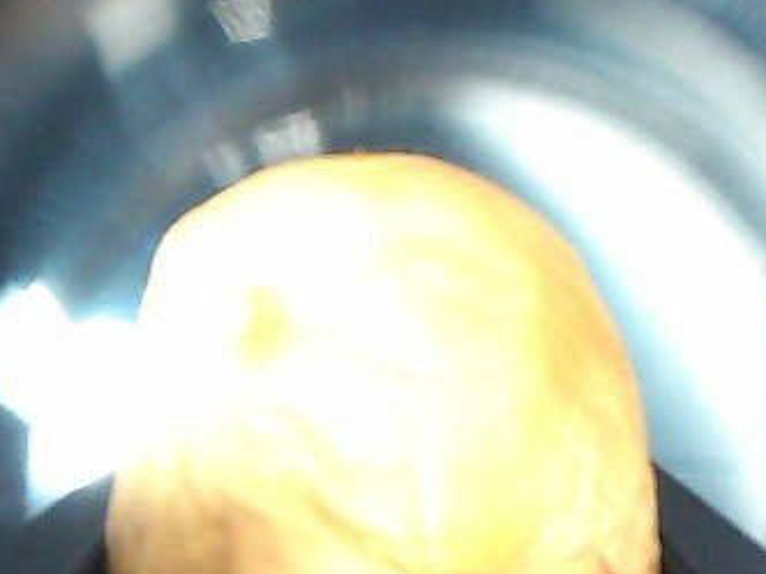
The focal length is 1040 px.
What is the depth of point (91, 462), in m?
0.168
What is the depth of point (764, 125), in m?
0.159
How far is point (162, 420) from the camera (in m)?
0.091
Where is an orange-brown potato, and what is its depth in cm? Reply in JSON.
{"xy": [386, 446], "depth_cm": 8.4}
